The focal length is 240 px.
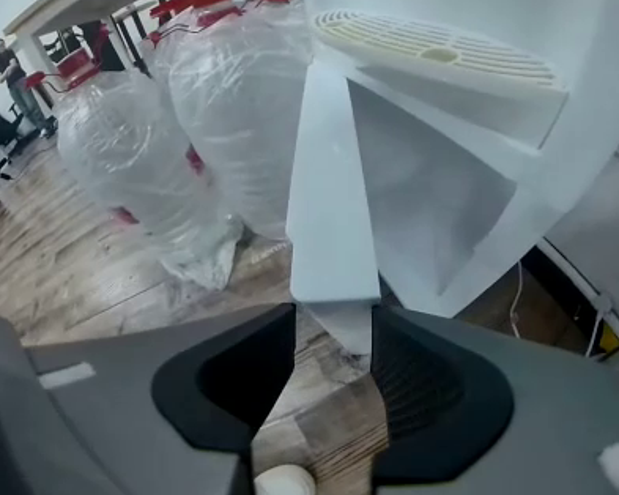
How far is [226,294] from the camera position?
1.765 feet

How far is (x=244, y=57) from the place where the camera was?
0.241 meters

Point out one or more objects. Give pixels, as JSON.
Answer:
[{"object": "cabinet", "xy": [438, 191]}]

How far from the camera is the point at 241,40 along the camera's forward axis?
23.1 cm

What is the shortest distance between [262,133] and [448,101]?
29.2 centimetres

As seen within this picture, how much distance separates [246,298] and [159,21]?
603 mm

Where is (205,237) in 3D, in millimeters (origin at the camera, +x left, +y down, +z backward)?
(244, -18, -548)

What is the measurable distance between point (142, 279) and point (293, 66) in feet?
2.116

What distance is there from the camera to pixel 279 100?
0.292m

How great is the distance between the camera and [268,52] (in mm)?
243

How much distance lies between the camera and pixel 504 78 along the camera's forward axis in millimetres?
63

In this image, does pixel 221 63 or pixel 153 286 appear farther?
pixel 153 286

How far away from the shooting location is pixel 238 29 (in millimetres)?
225

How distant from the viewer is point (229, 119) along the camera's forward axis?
0.297 m

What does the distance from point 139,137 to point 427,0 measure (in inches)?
16.91

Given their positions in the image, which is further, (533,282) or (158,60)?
(533,282)

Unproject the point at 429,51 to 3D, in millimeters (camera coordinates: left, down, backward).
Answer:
(-60, -96, -84)

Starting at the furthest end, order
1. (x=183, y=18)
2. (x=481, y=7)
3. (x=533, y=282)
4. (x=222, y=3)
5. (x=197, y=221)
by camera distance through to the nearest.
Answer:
(x=197, y=221) > (x=533, y=282) > (x=183, y=18) > (x=222, y=3) > (x=481, y=7)
